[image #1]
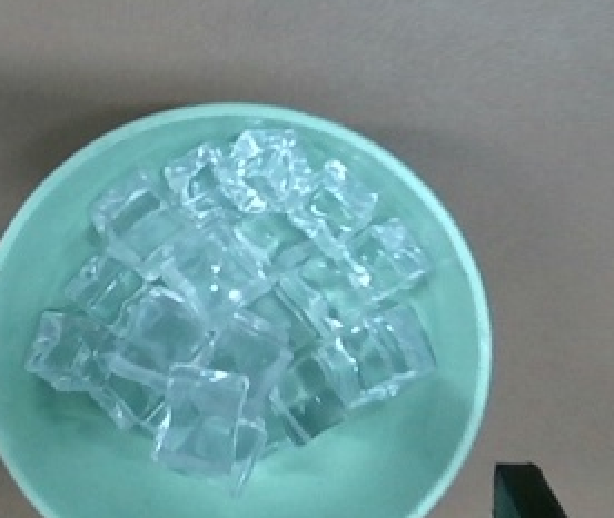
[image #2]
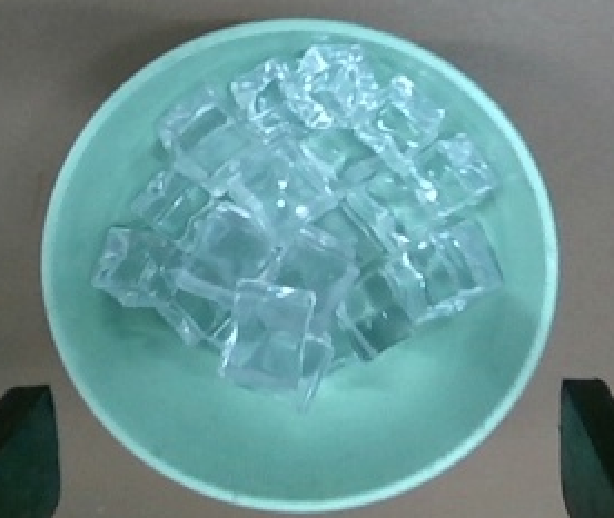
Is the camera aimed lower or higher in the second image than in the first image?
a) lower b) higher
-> a
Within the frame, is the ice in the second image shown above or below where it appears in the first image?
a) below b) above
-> b
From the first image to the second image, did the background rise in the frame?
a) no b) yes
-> b
